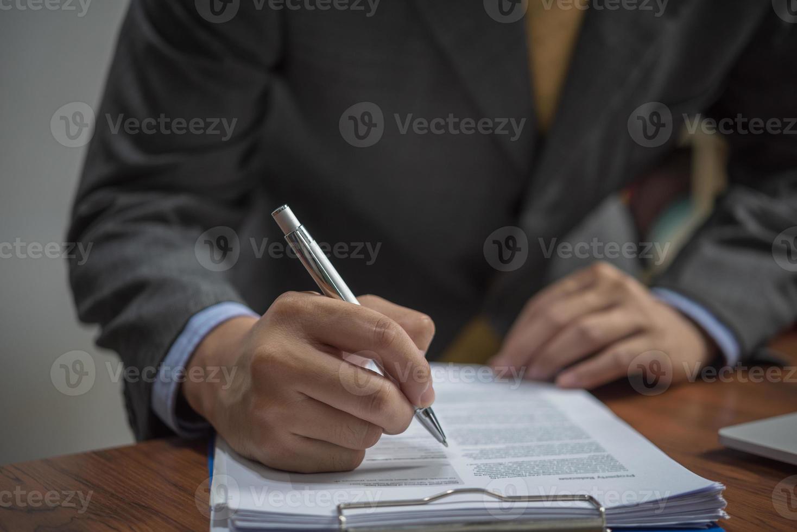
The picture puts the striped shirt cuff near (179,361) at a depth of 374 millimeters.
The z-distance from the camera to the silver pen near (333,286) is 323 millimeters.
Measured point to point, the silver pen near (333,286) and the striped shirt cuff near (179,361) are 105 millimeters apart.
From where the picture was taken, the surface at (291,350) is about 309 millimeters away.
